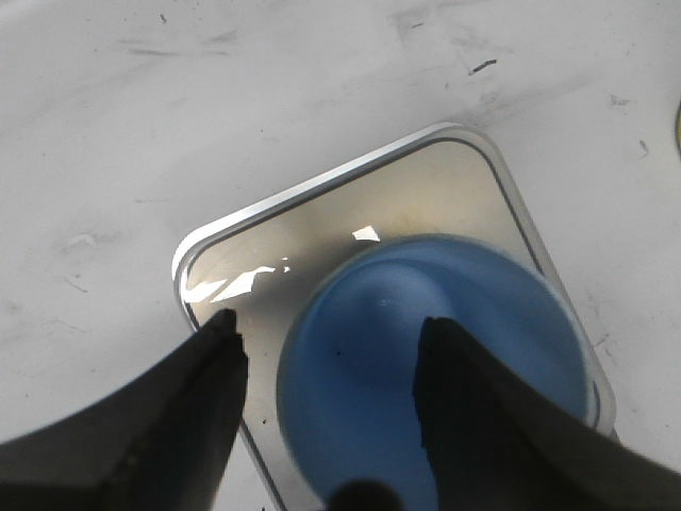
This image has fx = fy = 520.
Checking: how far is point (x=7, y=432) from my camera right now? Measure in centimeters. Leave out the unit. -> 23
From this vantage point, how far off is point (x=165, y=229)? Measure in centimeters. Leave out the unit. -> 24
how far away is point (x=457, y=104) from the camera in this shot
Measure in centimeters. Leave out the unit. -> 25
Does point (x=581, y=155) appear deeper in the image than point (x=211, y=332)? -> yes
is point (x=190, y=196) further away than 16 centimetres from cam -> yes
